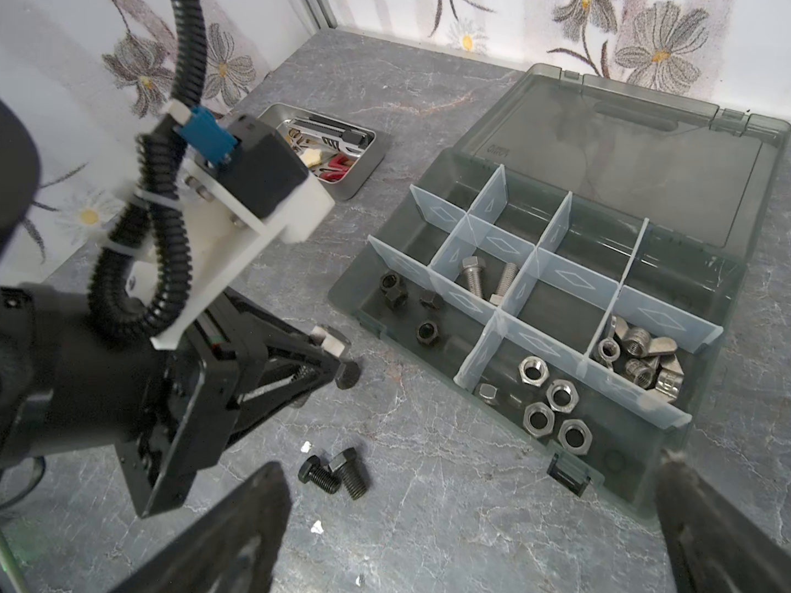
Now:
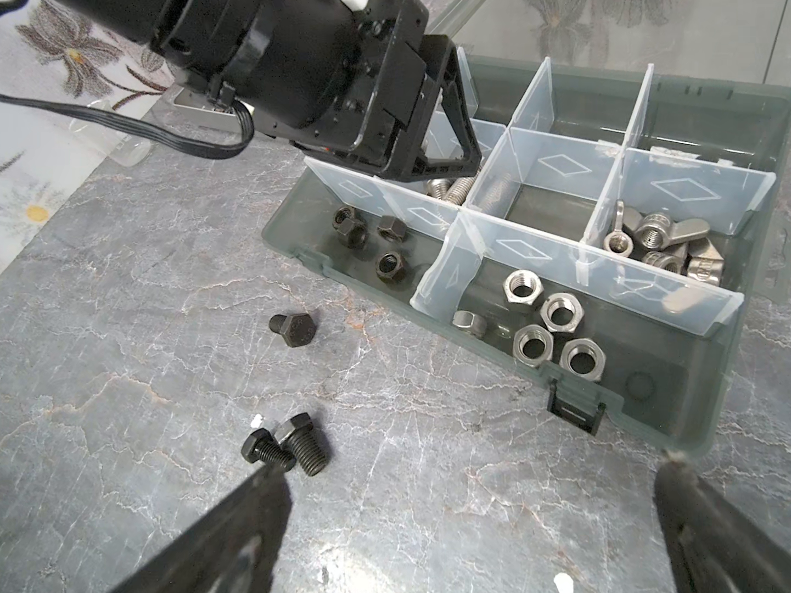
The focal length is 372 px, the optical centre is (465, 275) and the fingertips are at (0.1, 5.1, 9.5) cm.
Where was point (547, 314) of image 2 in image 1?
[550, 393]
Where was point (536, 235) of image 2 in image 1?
[552, 342]
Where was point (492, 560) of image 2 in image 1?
[495, 581]
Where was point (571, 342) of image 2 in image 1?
[568, 421]
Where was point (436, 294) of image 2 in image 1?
[470, 371]
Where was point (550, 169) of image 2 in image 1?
[563, 279]
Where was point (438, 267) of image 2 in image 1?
[475, 352]
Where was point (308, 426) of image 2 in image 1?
[354, 458]
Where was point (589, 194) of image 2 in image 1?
[590, 300]
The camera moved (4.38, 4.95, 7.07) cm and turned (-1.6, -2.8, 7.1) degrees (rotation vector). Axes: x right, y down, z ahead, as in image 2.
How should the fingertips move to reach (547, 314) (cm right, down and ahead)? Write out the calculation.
Same point in image 1: (550, 393)
Lens distortion: small, but non-square pixels can throw off triangulation
Estimated depth ≈ 22.7 cm
Right of the camera ≈ 5.0 cm
Down from the camera ≈ 2.2 cm
From the fingertips = (right, down, depth) - fingertips = (5.0, 2.2, 22.7) - (0.1, 5.1, 9.5) = (4.9, -2.9, 13.2) cm
Would closing now pinch that exact spot? no
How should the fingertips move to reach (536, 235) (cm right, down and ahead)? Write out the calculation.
Same point in image 1: (552, 342)
Lens distortion: small, but non-square pixels can throw off triangulation
Estimated depth ≈ 20.4 cm
Right of the camera ≈ 3.9 cm
Down from the camera ≈ -2.0 cm
From the fingertips = (right, down, depth) - fingertips = (3.9, -2.0, 20.4) - (0.1, 5.1, 9.5) = (3.8, -7.1, 10.9) cm
Would closing now pinch that exact spot? no
